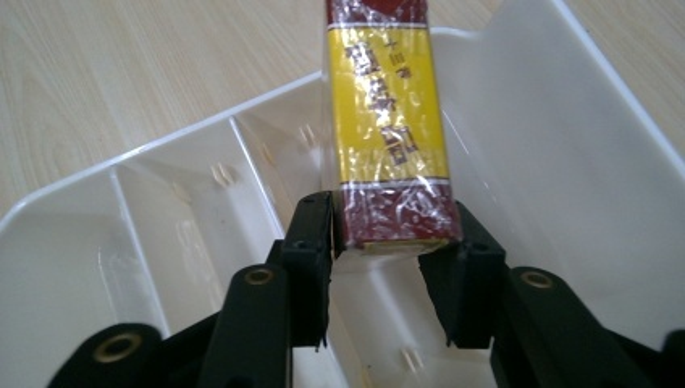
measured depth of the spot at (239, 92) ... 8 in
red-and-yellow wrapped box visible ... Yes
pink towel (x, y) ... Not in frame
